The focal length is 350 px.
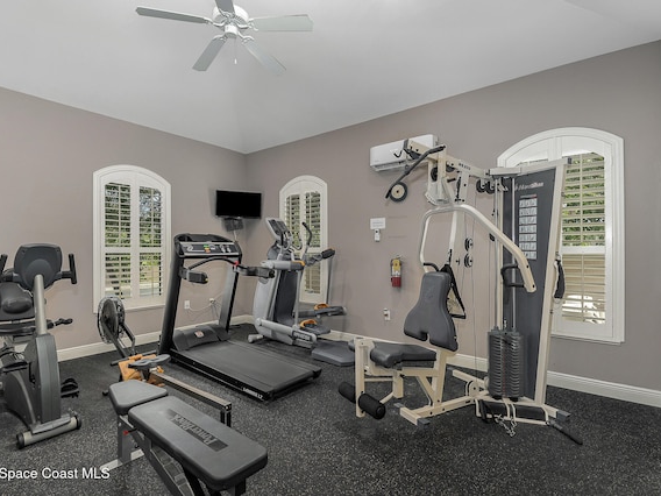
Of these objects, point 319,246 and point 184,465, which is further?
point 319,246

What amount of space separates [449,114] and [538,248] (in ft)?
6.79

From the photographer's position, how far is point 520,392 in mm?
2643

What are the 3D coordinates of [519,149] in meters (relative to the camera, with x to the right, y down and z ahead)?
(1.92, -1.00, 3.64)

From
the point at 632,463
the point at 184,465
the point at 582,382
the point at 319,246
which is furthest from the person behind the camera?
the point at 319,246

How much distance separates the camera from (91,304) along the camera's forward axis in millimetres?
4358

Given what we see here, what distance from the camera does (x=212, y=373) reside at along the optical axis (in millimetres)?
3510

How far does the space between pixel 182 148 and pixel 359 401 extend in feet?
14.9

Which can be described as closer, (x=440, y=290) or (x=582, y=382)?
(x=440, y=290)

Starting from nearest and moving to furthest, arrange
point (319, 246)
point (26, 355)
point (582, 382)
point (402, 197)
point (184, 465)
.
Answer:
point (184, 465) → point (26, 355) → point (582, 382) → point (402, 197) → point (319, 246)

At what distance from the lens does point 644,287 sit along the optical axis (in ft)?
10.0

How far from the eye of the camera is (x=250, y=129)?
5.57 metres

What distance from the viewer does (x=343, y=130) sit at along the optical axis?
16.5ft

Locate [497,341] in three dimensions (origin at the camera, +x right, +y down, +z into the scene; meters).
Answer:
(1.26, 0.71, 2.69)

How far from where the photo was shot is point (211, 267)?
18.4ft

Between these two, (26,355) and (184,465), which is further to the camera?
(26,355)

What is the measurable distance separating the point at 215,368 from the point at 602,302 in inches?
145

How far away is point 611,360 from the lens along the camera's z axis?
10.5 ft

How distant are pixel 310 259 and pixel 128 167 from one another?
9.01 feet

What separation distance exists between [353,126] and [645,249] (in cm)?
346

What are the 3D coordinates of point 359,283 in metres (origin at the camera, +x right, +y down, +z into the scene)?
(0.39, 0.49, 4.87)

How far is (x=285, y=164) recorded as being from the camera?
5713 mm

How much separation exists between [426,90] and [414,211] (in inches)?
54.9
